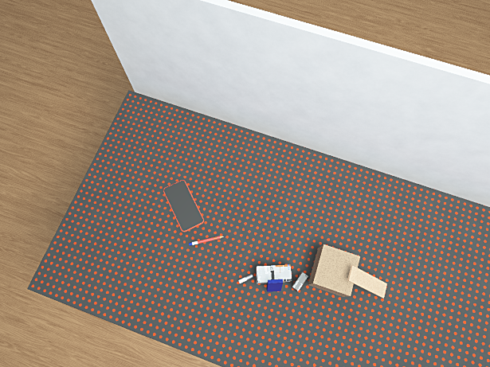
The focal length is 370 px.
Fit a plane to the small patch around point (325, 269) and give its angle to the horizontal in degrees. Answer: approx. 0°
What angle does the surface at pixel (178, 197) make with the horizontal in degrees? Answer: approx. 0°
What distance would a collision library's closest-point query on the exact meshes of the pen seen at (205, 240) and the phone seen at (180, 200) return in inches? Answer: approx. 1.5 inches
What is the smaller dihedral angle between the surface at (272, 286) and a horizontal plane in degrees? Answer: approx. 71°
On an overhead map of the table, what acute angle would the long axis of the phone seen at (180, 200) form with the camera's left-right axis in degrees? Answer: approx. 63°
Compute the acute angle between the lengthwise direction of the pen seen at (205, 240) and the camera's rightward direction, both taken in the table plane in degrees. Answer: approx. 14°
